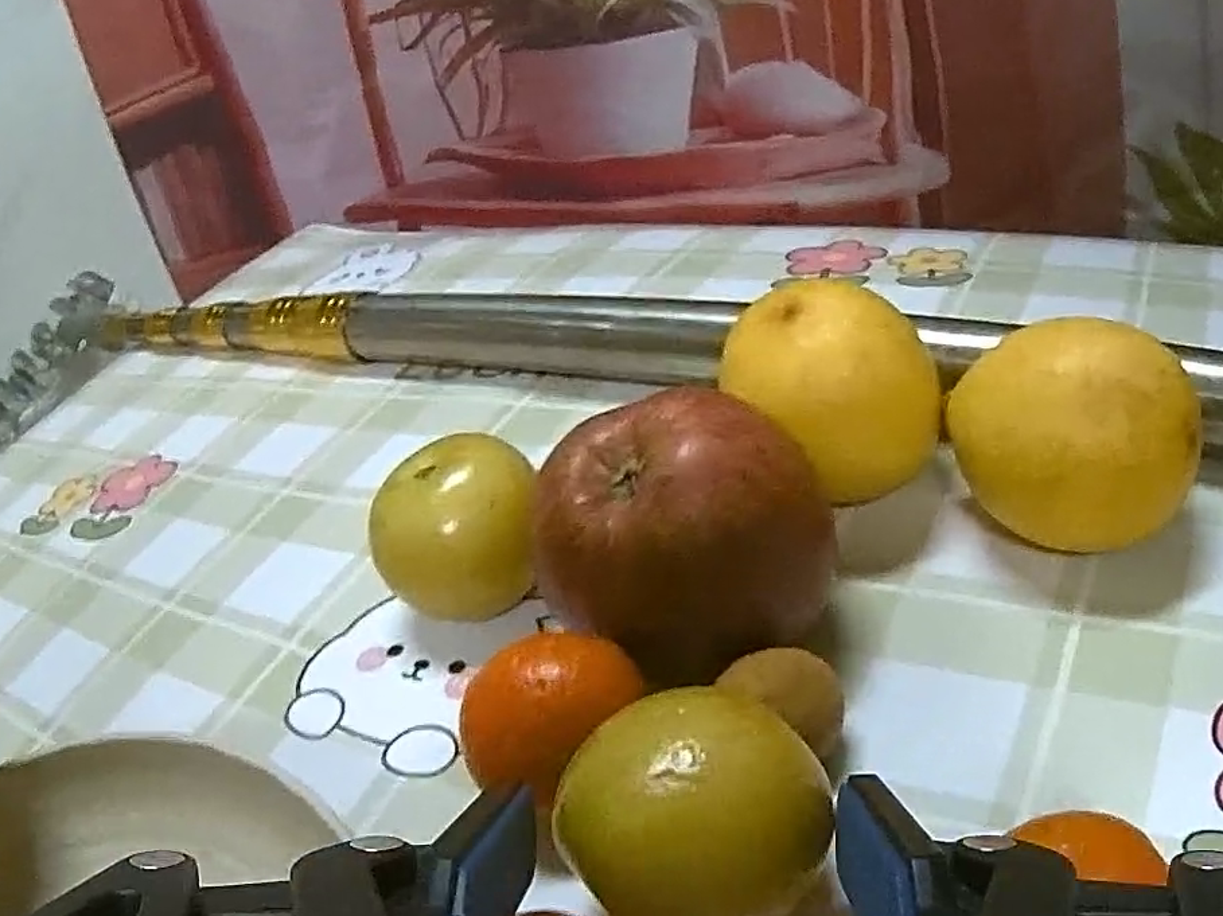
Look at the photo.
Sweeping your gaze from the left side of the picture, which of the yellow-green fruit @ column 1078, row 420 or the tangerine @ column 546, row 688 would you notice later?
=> The yellow-green fruit.
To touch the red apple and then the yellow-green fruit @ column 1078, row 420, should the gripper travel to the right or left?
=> Right.
